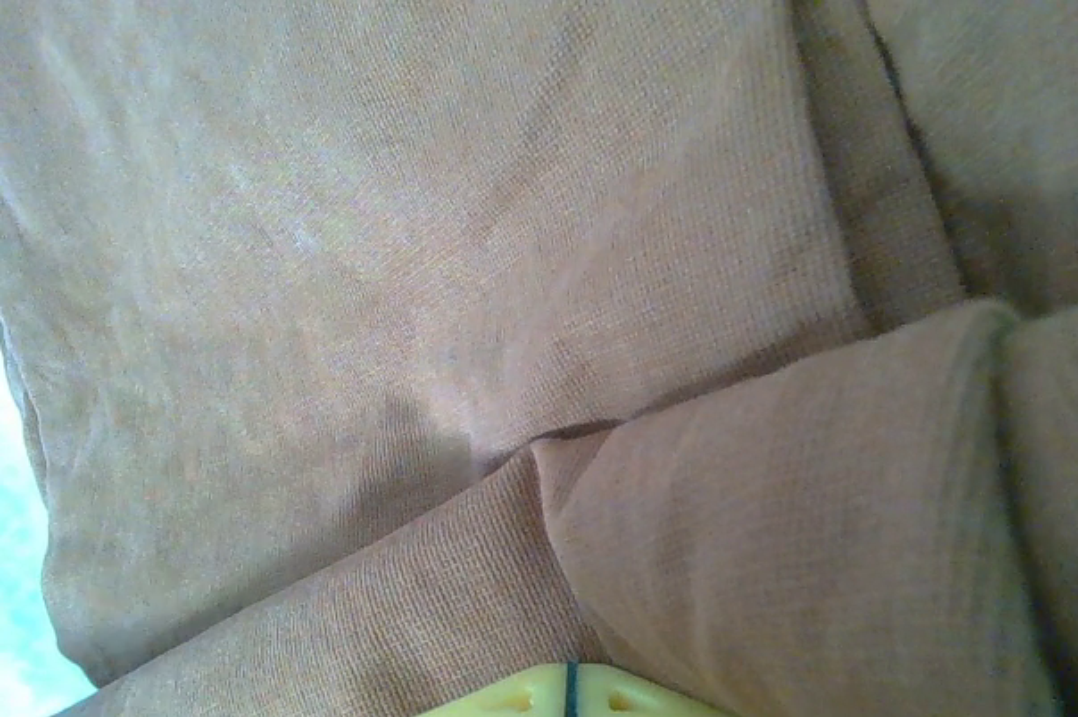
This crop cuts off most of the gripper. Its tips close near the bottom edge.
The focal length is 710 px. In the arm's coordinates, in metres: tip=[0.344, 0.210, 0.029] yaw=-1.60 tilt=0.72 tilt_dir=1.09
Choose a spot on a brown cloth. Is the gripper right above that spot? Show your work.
Brown cloth: at (461, 343)
Going straight down, the gripper lands at: (649, 650)
Gap right in the picture ≈ -0.041 m
Gap up in the picture ≈ 0.046 m
Picture right, in the arm's axes = (cos(yaw), sin(yaw)) = (cos(-1.60), sin(-1.60)) = (-0.029, -1.000)
Picture up, in the arm's axes = (-sin(yaw), cos(yaw)) = (1.000, -0.029)
Move = gap right × picture right + gap up × picture up = -0.041 × (-0.029, -1.000) + 0.046 × (1.000, -0.029) = (0.047, 0.040) m
New position = tip + move = (0.344, 0.210) + (0.047, 0.040) = (0.391, 0.250) m
Distance to move = √(0.047² + 0.040²) = 0.062 m
Lined up (within 0.02 m)? 0.062 ≥ 0.02, so no
